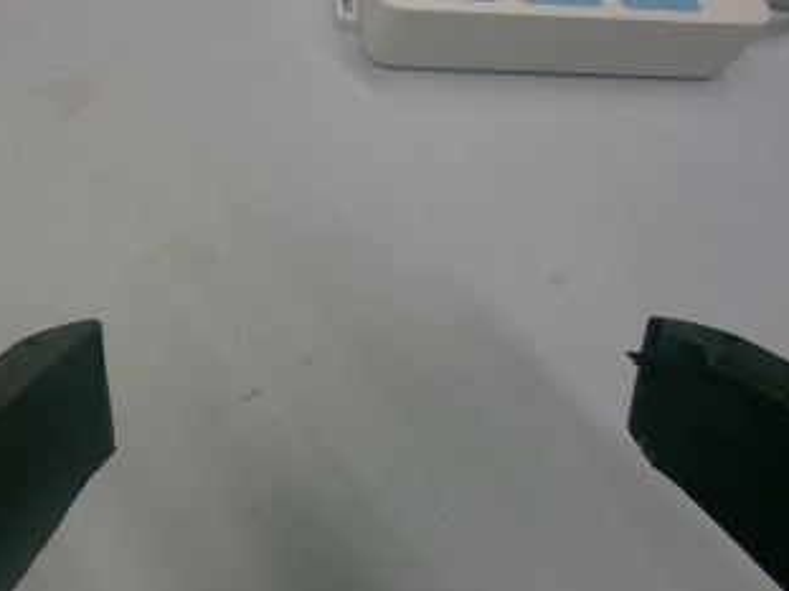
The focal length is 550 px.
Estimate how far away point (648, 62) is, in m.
0.233
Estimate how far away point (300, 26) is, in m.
0.237
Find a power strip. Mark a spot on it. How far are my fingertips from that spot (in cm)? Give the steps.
Where the fingertips would meet: pixel (364, 336), depth ~ 11.2 cm
Power strip: pixel (676, 39), depth ~ 22.3 cm
Ahead = object depth - fingertip depth = 22.3 - 11.2 = 11.1 cm
Right of the fingertips ~ 13.6 cm
Down from the fingertips ~ -11.5 cm
Total distance = sqrt(ahead**2 + right**2 + down**2) = sqrt(11.1**2 + 13.6**2 + (-11.5)**2) = 21.0 cm
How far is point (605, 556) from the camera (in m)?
0.151
